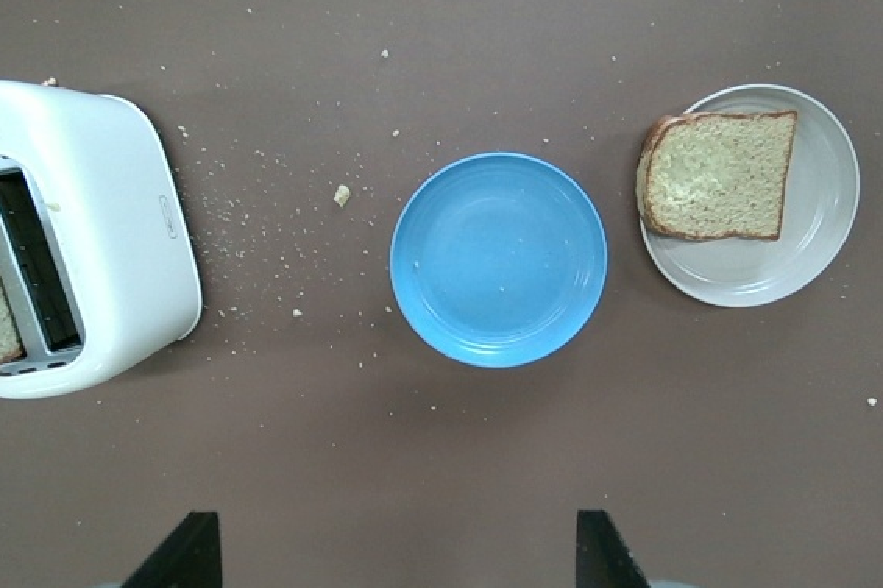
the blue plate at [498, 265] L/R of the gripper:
right
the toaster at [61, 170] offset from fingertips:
24.4 centimetres left, 12.4 centimetres up and 25.0 centimetres forward
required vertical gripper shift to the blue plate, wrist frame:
5.4 centimetres up
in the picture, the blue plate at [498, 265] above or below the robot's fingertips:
above
